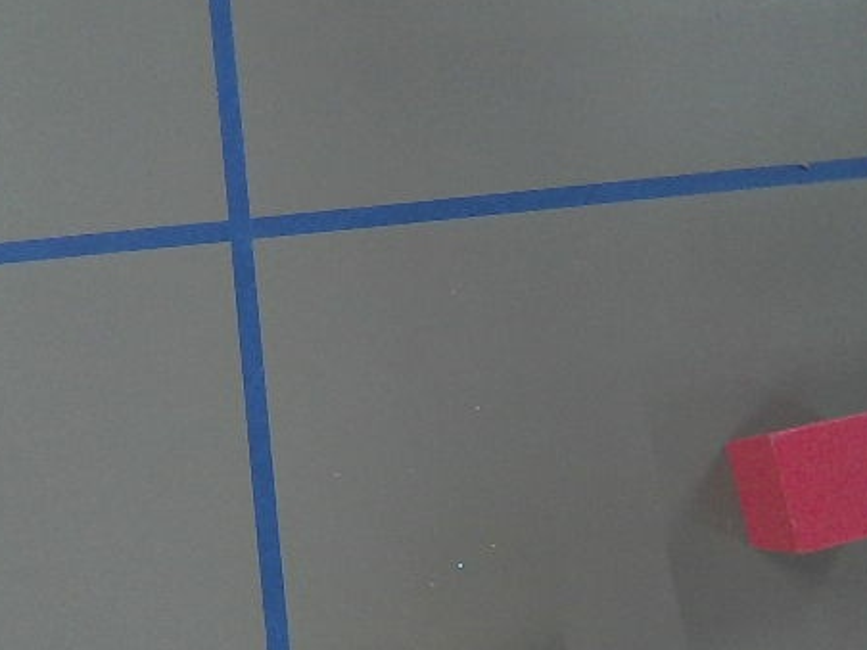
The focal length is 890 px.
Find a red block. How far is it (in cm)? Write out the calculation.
Location: (821, 486)
Opposite edges: (807, 424), (836, 543)
Apparent size = √((836 − 807)² + (543 − 424)²) = 122 px
True size ≈ 4.9 cm
Depth = focal length × true size / apparent size = 890 × 4.9 / 122 = 35.7 cm
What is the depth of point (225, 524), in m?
0.40
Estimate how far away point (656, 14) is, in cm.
43.0
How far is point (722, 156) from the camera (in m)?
0.42
